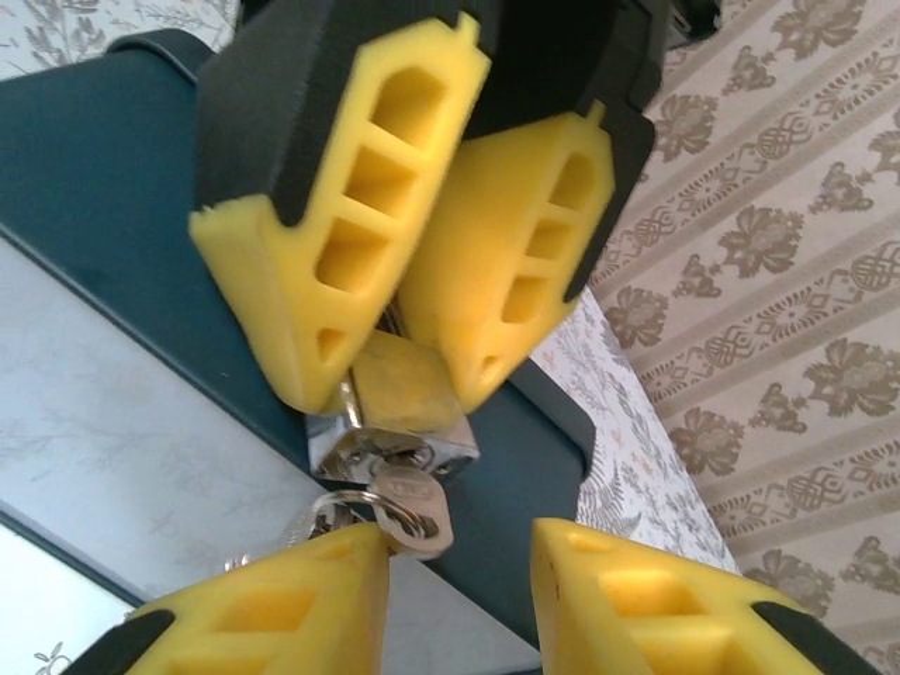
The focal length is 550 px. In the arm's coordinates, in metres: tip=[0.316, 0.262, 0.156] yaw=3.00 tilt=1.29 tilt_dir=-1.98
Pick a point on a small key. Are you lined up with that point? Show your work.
Small key: pixel (408, 485)
Where the gripper would land if lowered vertically: (461, 546)
Error right in the picture: about -0.010 m
Error up in the picture: about 0.009 m
Picture right, in the arm's axes = (cos(yaw), sin(yaw)) = (cos(3.00), sin(3.00)) = (-0.990, 0.141)
Picture up, in the arm's axes = (-sin(yaw), cos(yaw)) = (-0.141, -0.990)
Move = error right * picture right + error up * picture up = -0.010 * (-0.990, 0.141) + 0.009 * (-0.141, -0.990) = (0.009, -0.010) m
Goal = tip + move = (0.316, 0.262) + (0.009, -0.010) = (0.325, 0.252) m
Length of the move = sqrt(0.009^2 + (-0.010)^2) = 0.013 m
Lined up (within 0.02 m)? 0.013 < 0.02, so yes
